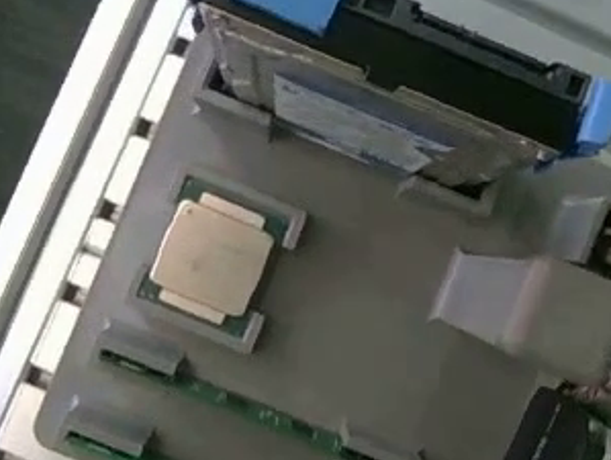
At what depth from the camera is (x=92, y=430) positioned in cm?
32.7

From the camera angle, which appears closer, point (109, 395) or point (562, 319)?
point (562, 319)

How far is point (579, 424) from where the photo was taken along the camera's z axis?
0.285 meters

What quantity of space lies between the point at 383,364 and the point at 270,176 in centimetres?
9.5

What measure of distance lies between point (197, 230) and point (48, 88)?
948 mm

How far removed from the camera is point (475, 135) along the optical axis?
8.50 inches

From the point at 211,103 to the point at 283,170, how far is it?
0.050 metres

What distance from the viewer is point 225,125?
351 mm

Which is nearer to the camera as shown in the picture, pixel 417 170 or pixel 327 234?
pixel 417 170

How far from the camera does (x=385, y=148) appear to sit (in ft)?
0.950

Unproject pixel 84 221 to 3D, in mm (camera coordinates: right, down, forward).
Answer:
(-98, -4, 357)

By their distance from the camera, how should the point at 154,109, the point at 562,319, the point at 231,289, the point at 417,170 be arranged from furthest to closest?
the point at 154,109
the point at 231,289
the point at 417,170
the point at 562,319

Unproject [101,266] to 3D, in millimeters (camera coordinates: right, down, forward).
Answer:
(-89, 16, 351)

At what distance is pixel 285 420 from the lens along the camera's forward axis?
0.339 m

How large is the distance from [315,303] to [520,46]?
0.148m

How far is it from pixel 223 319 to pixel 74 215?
3.29 inches

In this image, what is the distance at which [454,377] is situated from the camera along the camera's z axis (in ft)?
1.152

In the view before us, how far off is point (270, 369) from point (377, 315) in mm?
51

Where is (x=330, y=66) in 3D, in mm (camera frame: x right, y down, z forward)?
(6, -43, 212)

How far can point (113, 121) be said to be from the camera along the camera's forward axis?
0.359 m

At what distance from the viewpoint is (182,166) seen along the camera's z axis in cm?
34.0

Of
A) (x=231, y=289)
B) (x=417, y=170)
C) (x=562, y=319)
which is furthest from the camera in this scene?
(x=231, y=289)

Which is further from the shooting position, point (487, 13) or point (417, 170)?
point (487, 13)
